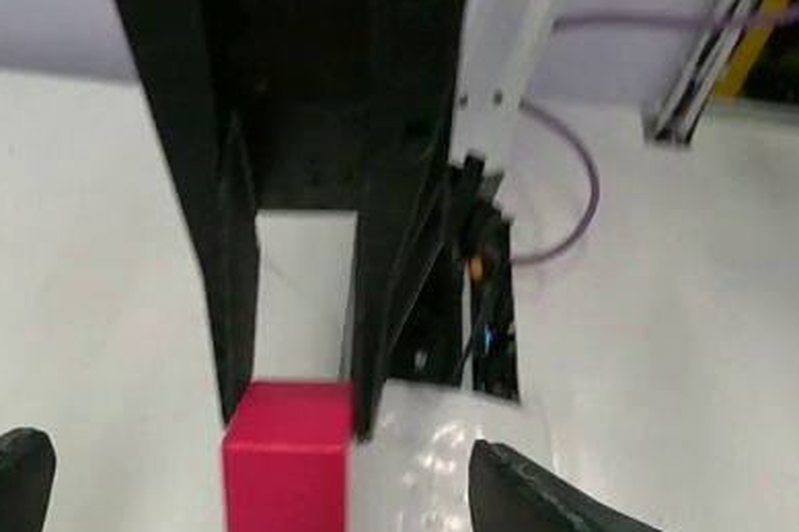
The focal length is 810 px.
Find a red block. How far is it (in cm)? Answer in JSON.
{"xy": [290, 430], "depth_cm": 19.5}
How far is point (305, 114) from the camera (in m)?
0.218
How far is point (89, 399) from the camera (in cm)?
59.3
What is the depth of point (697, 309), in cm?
68.9
